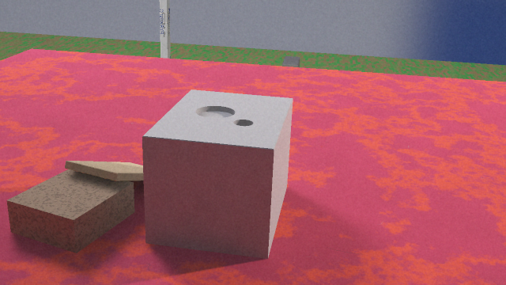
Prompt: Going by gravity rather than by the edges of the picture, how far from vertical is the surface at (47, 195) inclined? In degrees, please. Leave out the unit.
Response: 90

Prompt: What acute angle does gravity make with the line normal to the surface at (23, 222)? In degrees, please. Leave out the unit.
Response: 90

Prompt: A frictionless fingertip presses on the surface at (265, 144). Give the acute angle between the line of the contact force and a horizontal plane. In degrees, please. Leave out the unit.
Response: 89

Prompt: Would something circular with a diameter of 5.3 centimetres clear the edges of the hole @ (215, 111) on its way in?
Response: no

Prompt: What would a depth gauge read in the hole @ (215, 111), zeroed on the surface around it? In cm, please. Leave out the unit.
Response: 0.4

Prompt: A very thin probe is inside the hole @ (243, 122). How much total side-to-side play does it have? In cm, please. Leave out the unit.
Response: 1.4

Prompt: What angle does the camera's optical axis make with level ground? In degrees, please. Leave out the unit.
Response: 21

